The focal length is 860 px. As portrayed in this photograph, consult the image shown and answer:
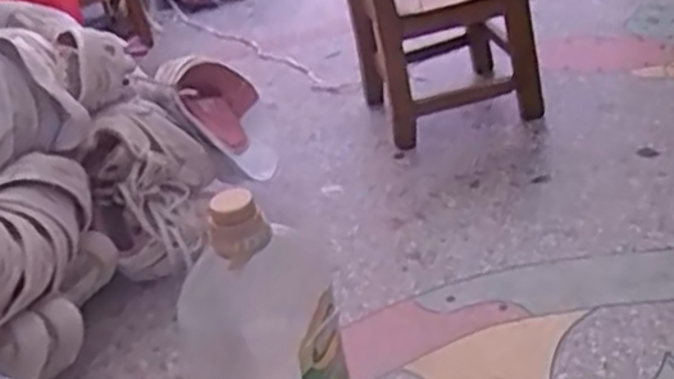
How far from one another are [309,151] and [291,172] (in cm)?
6.9

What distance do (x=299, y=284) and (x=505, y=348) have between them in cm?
32.2

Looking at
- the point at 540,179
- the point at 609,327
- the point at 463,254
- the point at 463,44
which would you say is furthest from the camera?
the point at 463,44

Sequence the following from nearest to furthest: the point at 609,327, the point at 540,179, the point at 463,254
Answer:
the point at 609,327
the point at 463,254
the point at 540,179

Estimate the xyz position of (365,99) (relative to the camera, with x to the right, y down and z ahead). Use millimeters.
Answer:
(58, -180, 1717)

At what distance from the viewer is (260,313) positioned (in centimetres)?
92.4

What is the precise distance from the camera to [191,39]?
2147 mm

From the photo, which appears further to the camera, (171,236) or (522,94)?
(522,94)

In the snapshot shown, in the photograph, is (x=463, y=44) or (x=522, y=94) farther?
(x=463, y=44)

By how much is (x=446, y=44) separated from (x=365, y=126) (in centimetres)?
24.1

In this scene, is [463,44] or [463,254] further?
[463,44]

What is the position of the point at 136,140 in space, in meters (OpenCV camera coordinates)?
(-0.276, -0.069, 1.226)

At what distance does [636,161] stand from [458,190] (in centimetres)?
29.2

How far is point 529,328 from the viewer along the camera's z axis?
109.1 centimetres

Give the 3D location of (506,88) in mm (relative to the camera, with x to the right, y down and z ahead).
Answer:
(307, -182, 1533)

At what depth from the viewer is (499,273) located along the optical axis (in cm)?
117.4

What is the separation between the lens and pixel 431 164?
147.5 centimetres

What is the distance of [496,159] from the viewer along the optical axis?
144.5cm

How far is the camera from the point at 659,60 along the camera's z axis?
167.1cm

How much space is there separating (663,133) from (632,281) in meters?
0.46

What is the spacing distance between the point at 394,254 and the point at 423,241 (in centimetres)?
4.9

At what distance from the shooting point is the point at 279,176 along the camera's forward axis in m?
1.48

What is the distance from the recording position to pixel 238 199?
80.2 centimetres
